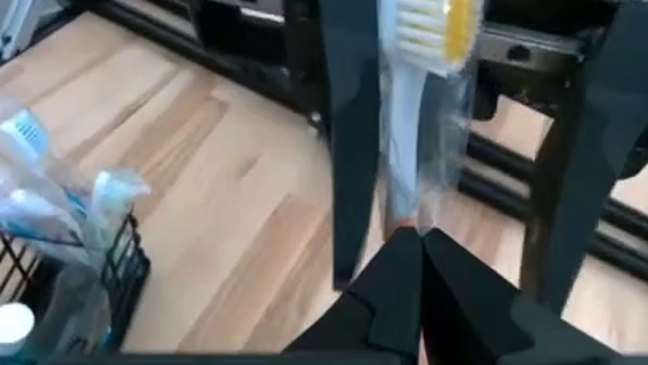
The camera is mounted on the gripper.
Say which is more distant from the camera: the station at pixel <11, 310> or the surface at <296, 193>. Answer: The more distant is the surface at <296, 193>.
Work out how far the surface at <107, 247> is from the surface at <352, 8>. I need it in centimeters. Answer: It's about 27 centimeters.
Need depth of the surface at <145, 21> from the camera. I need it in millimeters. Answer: Close to 600 millimeters.
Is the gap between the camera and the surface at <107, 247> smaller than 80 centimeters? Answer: Yes
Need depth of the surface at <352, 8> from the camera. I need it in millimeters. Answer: It's roughly 121 millimeters from the lens.
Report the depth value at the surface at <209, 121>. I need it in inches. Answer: 22 inches or so.
